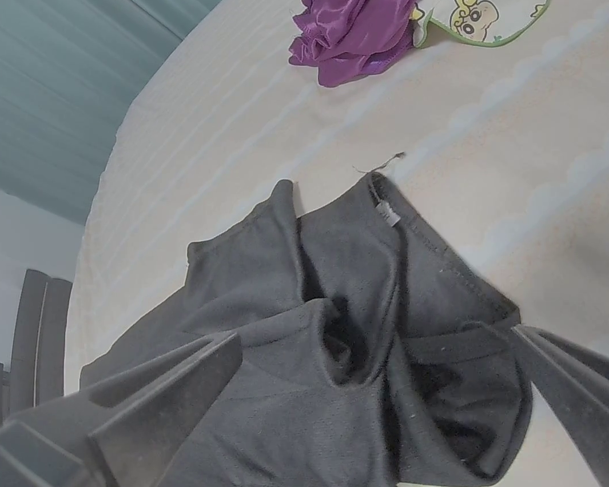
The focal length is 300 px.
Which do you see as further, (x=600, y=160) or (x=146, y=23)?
(x=146, y=23)

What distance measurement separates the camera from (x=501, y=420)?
10.1cm

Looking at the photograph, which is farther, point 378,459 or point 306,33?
point 306,33

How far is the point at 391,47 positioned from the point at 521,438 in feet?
0.87

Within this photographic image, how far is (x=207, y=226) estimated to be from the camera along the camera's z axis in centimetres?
32.0

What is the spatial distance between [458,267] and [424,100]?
0.12m

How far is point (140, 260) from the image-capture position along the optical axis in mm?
432

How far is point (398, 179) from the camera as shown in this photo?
0.18 metres

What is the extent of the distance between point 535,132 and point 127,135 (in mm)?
1145

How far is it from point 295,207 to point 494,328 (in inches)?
6.59

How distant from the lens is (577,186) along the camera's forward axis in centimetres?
10.7

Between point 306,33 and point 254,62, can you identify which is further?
point 254,62

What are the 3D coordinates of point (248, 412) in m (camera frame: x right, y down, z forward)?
(-0.040, 0.113, 0.193)

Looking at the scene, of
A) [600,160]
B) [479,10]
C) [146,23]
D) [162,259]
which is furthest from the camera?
[146,23]

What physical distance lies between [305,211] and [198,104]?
1.315 feet

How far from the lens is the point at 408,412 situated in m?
0.12

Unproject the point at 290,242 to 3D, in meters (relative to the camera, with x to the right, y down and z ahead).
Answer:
(-0.010, -0.001, 0.214)

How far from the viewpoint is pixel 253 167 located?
0.971 feet

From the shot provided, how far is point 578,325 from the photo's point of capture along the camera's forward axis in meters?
0.10

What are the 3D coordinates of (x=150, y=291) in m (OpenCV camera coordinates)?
(-0.199, 0.065, 0.377)

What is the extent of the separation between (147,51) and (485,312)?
1.78 meters

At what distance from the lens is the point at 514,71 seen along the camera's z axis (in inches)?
5.54

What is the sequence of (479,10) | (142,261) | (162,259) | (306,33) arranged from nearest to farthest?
(479,10)
(306,33)
(162,259)
(142,261)
